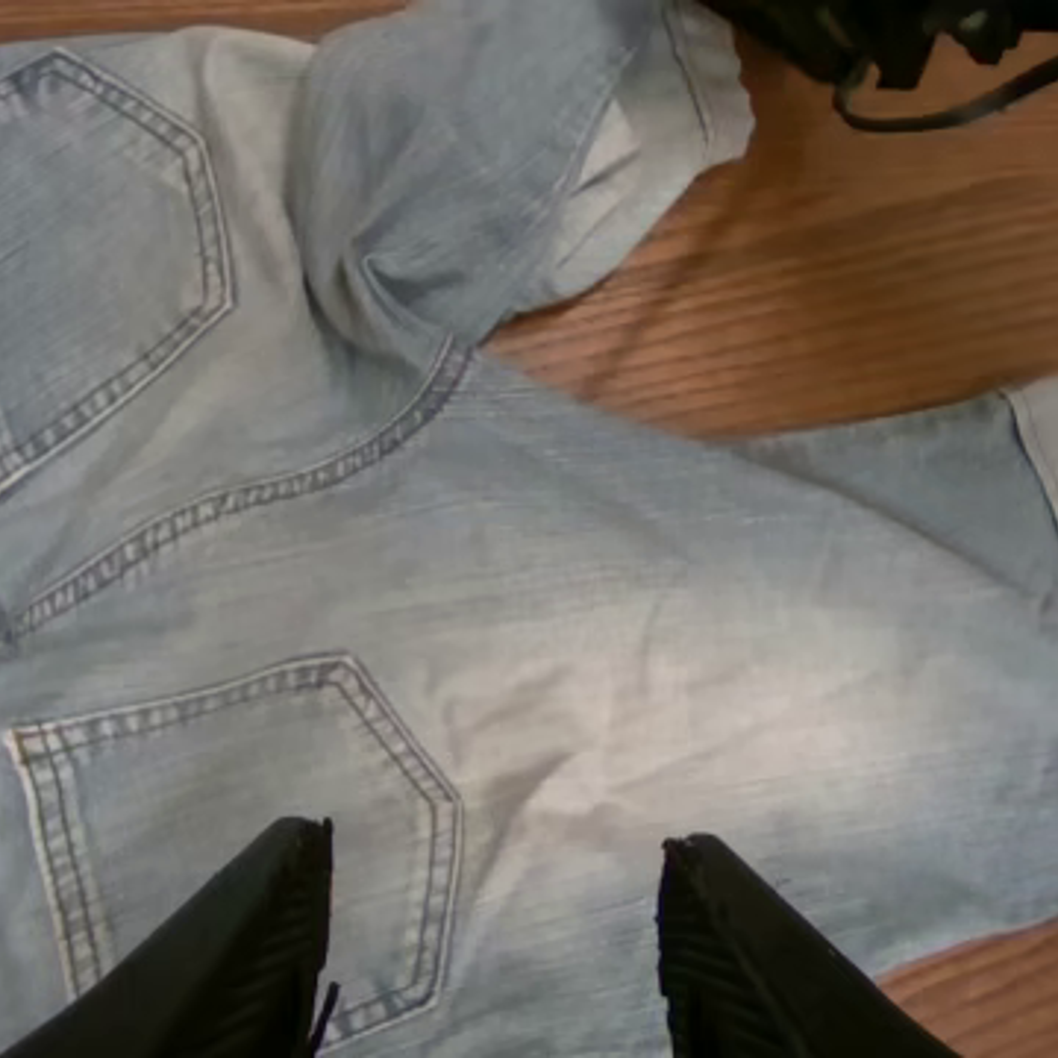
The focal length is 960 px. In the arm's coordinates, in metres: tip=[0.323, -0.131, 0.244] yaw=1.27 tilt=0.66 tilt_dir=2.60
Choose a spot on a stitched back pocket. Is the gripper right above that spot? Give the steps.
Stitched back pocket: pixel (24, 224)
Going straight down, the gripper lands at: (369, 748)
Error right in the picture ≈ -0.132 m
Error up in the picture ≈ 0.187 m
Picture right, in the arm's axes = (cos(yaw), sin(yaw)) = (cos(1.27), sin(1.27)) = (0.296, 0.955)
Picture up, in the arm's axes = (-sin(yaw), cos(yaw)) = (-0.955, 0.296)
Move = error right · picture right + error up · picture up = -0.132 · (0.296, 0.955) + 0.187 · (-0.955, 0.296) = (-0.218, -0.071) m
Goal = tip + move = (0.323, -0.131) + (-0.218, -0.071) = (0.105, -0.202) m
Distance to move = √((-0.218)² + (-0.071)²) = 0.229 m
Lined up (within 0.02 m)? 0.229 ≥ 0.02, so no
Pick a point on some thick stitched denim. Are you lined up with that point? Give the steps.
Thick stitched denim: pixel (142, 559)
Going straight down, the gripper lands at: (369, 748)
Error right in the picture ≈ -0.082 m
Error up in the picture ≈ 0.065 m
Picture right, in the arm's axes = (cos(yaw), sin(yaw)) = (cos(1.27), sin(1.27)) = (0.296, 0.955)
Picture up, in the arm's axes = (-sin(yaw), cos(yaw)) = (-0.955, 0.296)
Move = error right · picture right + error up · picture up = -0.082 · (0.296, 0.955) + 0.065 · (-0.955, 0.296) = (-0.086, -0.059) m
Goal = tip + move = (0.323, -0.131) + (-0.086, -0.059) = (0.237, -0.190) m
Distance to move = √((-0.086)² + (-0.059)²) = 0.104 m
Lined up (within 0.02 m)? 0.104 ≥ 0.02, so no
